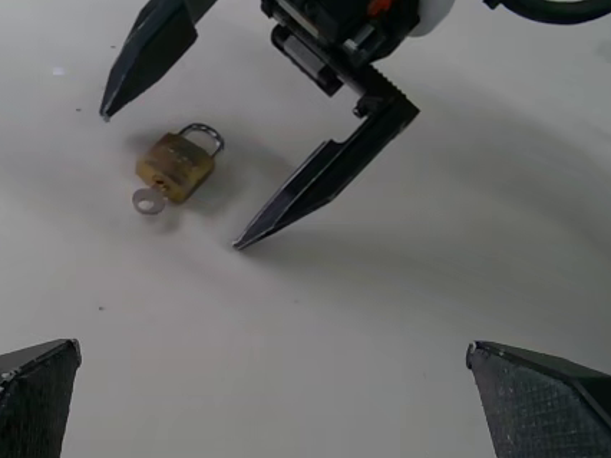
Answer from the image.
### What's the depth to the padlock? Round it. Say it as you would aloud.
Twenty-two centimetres.

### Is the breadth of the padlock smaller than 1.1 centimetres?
No.

